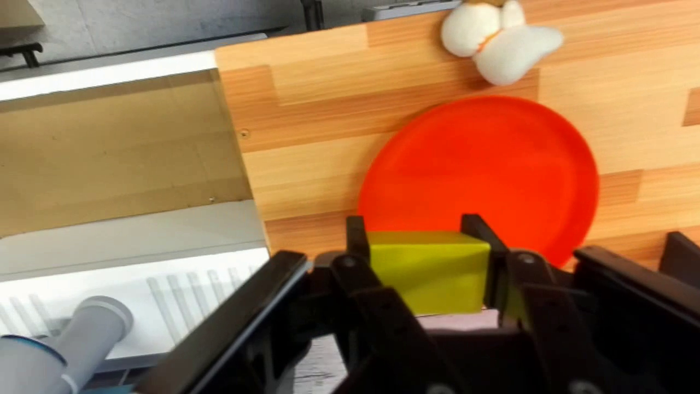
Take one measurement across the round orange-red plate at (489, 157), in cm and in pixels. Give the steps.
Physical span ≈ 17.1 cm
Edge pixels: (380, 152), (597, 193)
Span in the image = sqrt((597 - 380)^2 + (193 - 152)^2) = 221 px
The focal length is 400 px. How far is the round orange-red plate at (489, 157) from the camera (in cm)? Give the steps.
Depth = focal length * physical span / span in the image = 400 * 17.1 / 221 = 31.0 cm
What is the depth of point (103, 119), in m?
0.374
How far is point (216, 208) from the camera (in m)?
0.426
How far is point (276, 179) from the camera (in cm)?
31.3
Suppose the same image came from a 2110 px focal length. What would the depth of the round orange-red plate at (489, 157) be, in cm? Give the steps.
Depth = focal length * physical span / span in the image = 2110 * 17.1 / 221 = 163.3 cm
